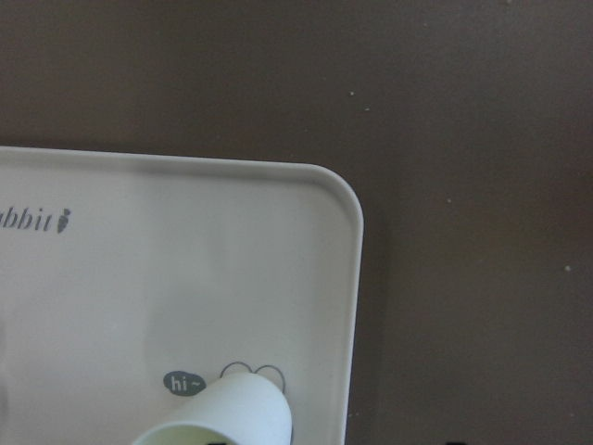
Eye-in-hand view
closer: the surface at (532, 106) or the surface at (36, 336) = the surface at (532, 106)
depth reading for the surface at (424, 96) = 9.5 inches
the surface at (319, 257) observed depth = 10.0 inches
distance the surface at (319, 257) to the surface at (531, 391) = 5.5 inches
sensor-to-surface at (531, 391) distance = 9.4 inches
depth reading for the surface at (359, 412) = 10.0 inches
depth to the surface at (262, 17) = 10.1 inches
